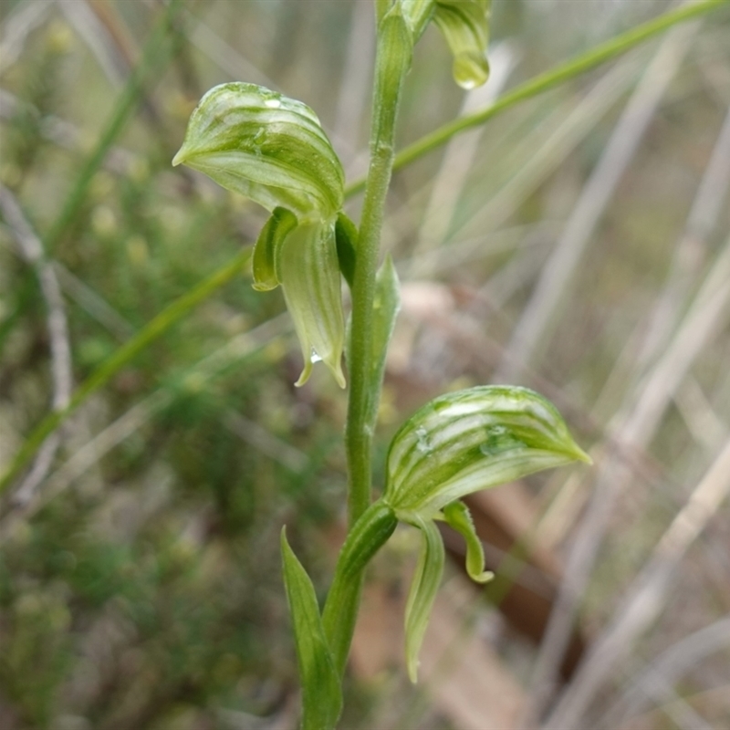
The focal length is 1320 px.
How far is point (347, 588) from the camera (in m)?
0.101
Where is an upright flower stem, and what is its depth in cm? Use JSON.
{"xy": [364, 327], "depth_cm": 10.0}
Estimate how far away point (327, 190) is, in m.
0.100
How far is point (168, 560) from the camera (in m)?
0.149
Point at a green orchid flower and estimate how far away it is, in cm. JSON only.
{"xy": [293, 195], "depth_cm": 10.1}
